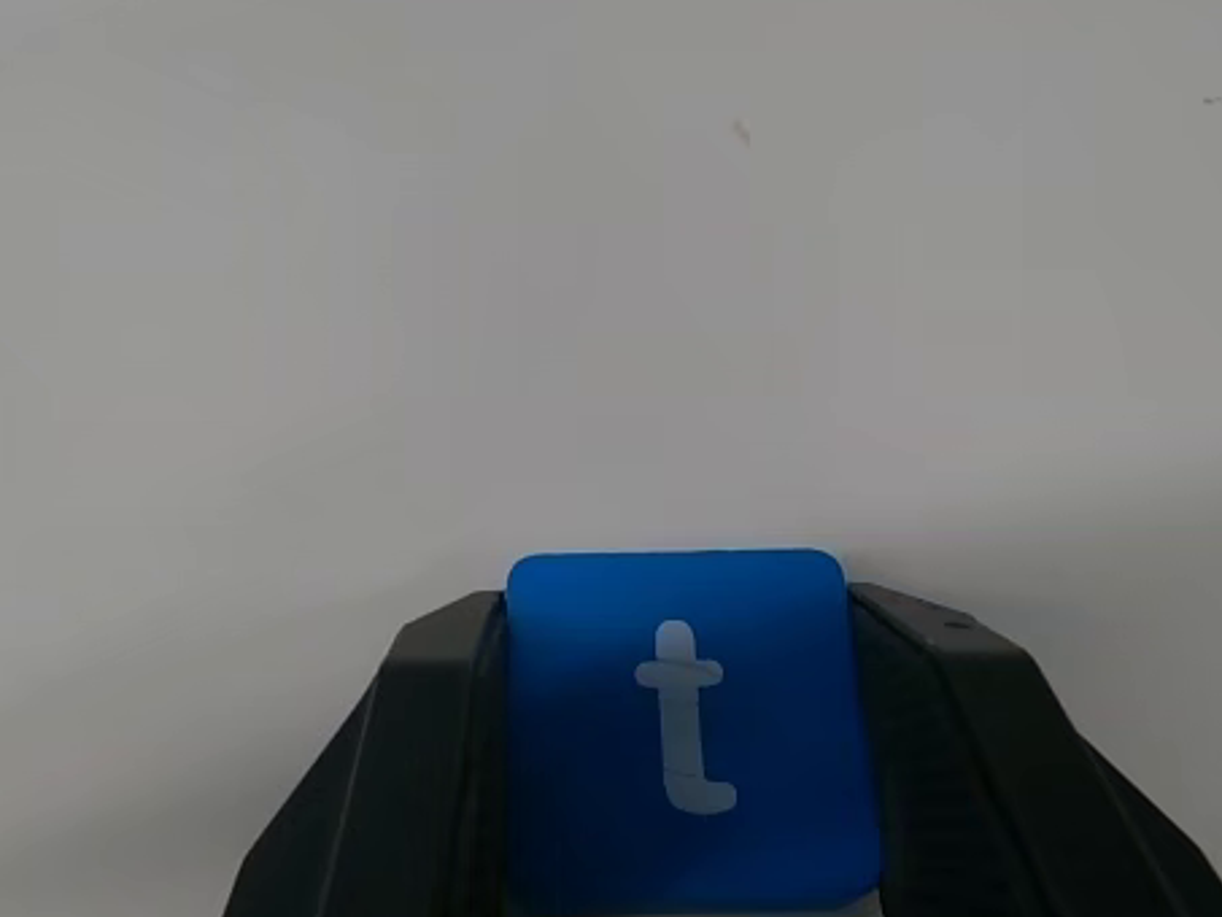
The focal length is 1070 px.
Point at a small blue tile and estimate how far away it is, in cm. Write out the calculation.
Location: (689, 761)
Endpoints: (688, 554), (694, 910)
Size in pixels = sqrt((694 - 688)^2 + (910 - 554)^2) = 356 px
Real size: about 3.0 cm
Distance = focal length * real size / size in pixels = 1070 * 3.0 / 356 = 9.0 cm
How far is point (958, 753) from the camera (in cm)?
6.9
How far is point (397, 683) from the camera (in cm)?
7.6
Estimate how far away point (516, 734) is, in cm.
9.0
